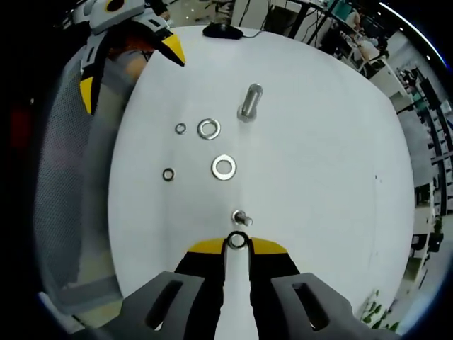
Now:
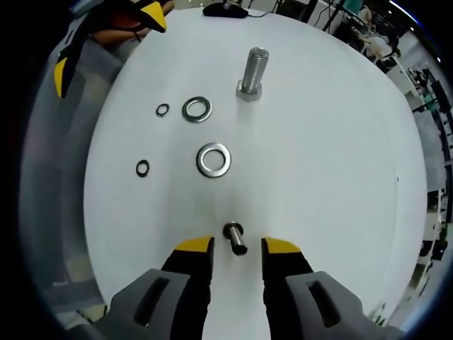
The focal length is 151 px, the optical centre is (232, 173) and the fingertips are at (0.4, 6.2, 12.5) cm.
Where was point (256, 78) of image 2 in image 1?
[253, 105]
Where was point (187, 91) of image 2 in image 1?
[198, 113]
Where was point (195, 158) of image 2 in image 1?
[210, 166]
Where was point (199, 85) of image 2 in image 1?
[207, 107]
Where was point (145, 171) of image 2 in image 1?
[170, 177]
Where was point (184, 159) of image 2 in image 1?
[200, 167]
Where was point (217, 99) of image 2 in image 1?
[222, 119]
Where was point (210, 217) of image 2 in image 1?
[222, 215]
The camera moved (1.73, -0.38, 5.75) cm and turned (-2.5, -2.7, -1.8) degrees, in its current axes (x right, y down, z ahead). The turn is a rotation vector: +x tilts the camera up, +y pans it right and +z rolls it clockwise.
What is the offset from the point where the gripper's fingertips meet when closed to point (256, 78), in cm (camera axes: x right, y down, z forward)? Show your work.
Same point in image 1: (253, 105)
Lens distortion: too large to triangulate
Depth: about 13.3 cm
Right of the camera: about 2.6 cm
Down from the camera: about -9.9 cm
Offset = (right, down, depth) - fingertips = (2.6, -9.9, 13.3) - (0.4, 6.2, 12.5) = (2.2, -16.1, 0.8) cm
Would the fingertips close on that exact spot? no
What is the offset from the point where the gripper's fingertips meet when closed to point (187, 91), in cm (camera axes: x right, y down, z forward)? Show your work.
Same point in image 1: (198, 113)
Lens distortion: too large to triangulate
Depth: about 16.4 cm
Right of the camera: about -5.7 cm
Down from the camera: about -10.3 cm
Offset = (right, down, depth) - fingertips = (-5.7, -10.3, 16.4) - (0.4, 6.2, 12.5) = (-6.1, -16.5, 3.9) cm
Would the fingertips close on that exact spot? no
